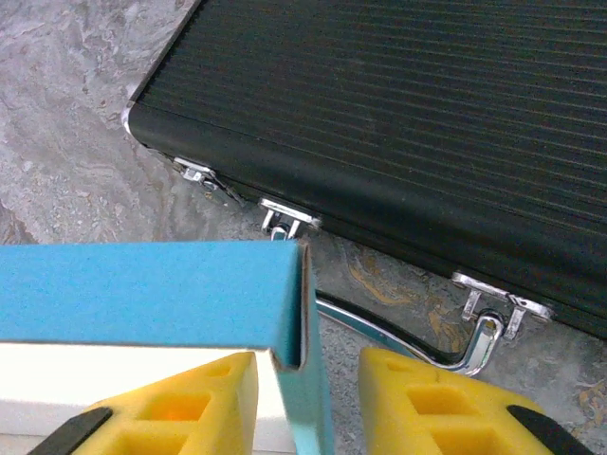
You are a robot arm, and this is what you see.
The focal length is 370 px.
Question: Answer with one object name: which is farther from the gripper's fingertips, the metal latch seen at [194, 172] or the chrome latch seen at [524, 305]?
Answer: the metal latch

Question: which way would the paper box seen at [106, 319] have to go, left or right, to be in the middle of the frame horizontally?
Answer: right

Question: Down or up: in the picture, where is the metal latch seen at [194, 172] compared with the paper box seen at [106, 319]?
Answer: up

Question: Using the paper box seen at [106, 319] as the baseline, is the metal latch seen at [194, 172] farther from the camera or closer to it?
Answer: farther

